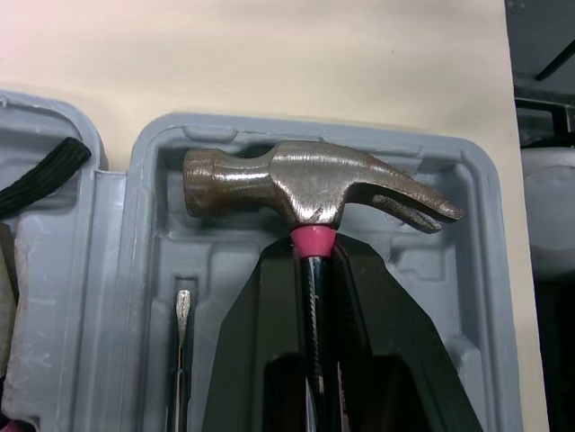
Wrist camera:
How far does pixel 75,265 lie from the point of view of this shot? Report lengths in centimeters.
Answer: Pixel 75,265 sits about 10.0 cm away.
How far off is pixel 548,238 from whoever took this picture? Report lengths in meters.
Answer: That's 0.226 m.
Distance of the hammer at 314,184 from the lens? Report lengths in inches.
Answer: Roughly 3.7 in.
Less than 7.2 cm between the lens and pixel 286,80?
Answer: no
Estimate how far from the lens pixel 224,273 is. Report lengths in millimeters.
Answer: I'd estimate 106 mm.
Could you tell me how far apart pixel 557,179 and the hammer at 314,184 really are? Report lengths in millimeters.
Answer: Close to 217 mm.
